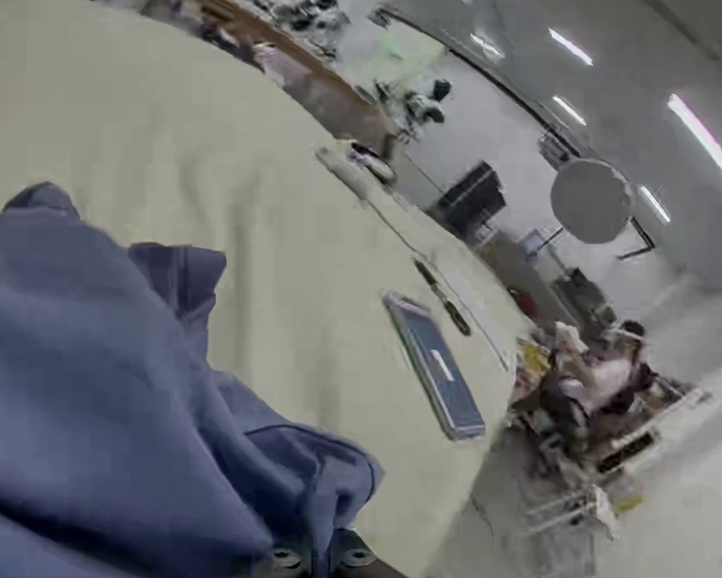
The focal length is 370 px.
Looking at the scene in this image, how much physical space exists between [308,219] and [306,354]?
19.7cm

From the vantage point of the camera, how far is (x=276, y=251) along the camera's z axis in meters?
0.284

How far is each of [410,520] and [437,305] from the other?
13.05 inches

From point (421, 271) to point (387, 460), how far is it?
0.374 m

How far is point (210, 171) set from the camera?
299 mm

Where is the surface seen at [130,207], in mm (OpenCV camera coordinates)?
(-118, -49, 166)

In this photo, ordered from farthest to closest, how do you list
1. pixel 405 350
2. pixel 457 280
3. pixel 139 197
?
pixel 457 280, pixel 405 350, pixel 139 197

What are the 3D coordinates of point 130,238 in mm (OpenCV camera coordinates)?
(-108, -29, 153)

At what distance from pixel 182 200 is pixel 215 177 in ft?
0.217

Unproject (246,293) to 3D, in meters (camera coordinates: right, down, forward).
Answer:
(-0.061, 0.001, 0.192)

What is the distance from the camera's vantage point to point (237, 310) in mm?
178

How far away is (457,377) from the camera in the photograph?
1.214ft

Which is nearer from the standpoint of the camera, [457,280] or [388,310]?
[388,310]

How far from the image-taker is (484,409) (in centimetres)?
38.8

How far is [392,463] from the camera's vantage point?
0.709 feet

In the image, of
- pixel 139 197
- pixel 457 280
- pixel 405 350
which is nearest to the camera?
pixel 139 197

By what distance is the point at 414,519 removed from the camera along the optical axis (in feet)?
0.645

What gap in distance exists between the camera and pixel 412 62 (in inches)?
176.75

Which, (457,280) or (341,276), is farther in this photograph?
(457,280)

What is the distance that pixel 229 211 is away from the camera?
27.5 centimetres

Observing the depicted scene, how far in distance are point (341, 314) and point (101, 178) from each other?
19.9 cm

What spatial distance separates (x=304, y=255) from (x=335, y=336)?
3.41 inches

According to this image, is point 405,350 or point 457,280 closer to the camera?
point 405,350
